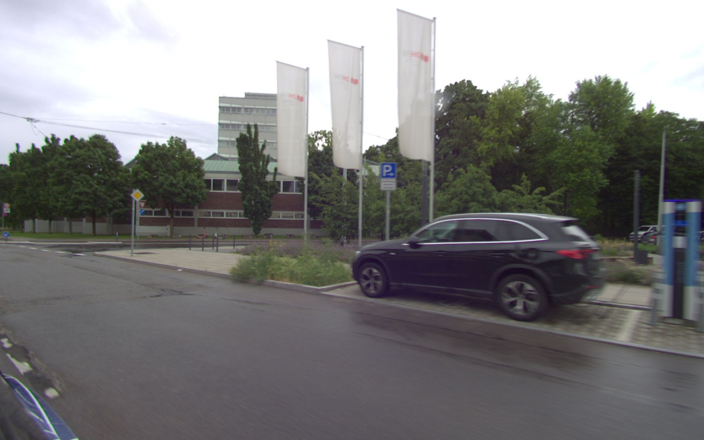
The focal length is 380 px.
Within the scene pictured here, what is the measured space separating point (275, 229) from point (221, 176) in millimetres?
9459

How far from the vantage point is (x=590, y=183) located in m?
41.6

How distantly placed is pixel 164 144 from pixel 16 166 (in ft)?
162

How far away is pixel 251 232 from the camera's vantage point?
49.0 m

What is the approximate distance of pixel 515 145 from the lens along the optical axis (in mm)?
49913

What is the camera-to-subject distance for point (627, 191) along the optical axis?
1770 inches

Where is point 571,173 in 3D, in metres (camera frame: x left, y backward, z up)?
(-24.37, -43.34, 5.11)

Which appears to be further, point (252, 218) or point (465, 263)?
point (252, 218)

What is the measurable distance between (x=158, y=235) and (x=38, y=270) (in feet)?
128

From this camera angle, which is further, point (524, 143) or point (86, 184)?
point (524, 143)

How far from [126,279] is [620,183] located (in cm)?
5165

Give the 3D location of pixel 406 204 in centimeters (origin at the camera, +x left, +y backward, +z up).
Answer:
(-355, -2515, 94)

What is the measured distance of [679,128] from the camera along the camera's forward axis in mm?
46580

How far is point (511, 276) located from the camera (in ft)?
20.0

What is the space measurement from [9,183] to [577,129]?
95.1 meters

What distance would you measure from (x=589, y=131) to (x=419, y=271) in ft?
137

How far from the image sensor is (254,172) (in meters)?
42.7

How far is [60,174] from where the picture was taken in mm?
44276

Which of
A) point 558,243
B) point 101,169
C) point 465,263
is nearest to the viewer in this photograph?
point 558,243

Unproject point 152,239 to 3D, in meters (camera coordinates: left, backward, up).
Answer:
(21.99, -41.76, -2.08)

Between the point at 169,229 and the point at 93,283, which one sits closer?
the point at 93,283

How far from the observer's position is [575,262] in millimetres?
5574

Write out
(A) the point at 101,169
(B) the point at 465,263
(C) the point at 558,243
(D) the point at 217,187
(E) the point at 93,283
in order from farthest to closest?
(D) the point at 217,187
(A) the point at 101,169
(E) the point at 93,283
(B) the point at 465,263
(C) the point at 558,243
